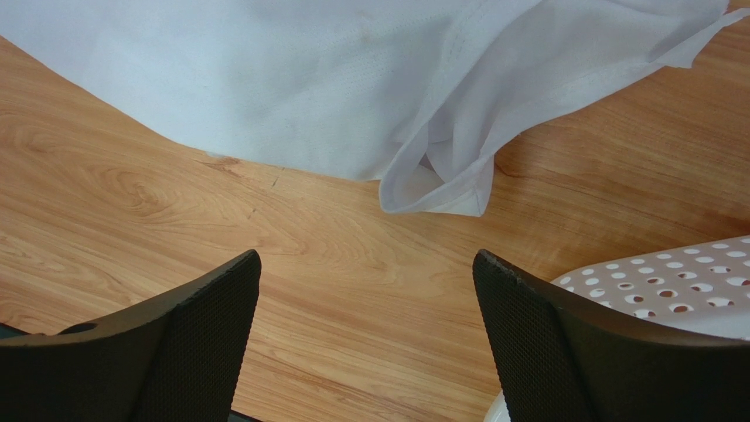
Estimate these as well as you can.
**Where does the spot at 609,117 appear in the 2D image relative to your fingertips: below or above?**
above

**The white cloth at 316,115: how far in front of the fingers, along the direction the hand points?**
around 2.7in

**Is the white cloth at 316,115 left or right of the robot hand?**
left

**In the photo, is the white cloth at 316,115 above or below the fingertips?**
above

